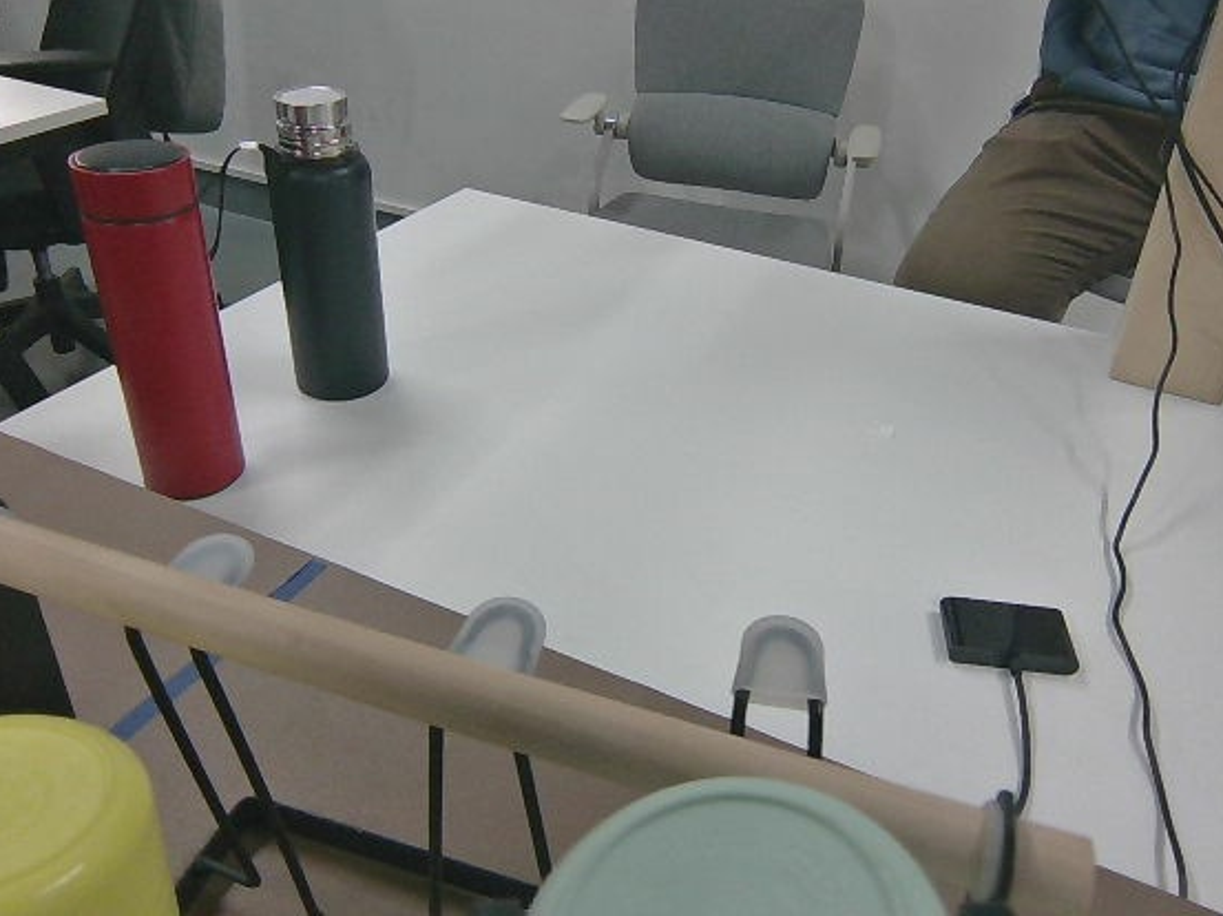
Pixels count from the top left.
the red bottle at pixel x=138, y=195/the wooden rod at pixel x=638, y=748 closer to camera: the wooden rod
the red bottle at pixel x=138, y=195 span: 23 centimetres
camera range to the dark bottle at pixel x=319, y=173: 70 centimetres
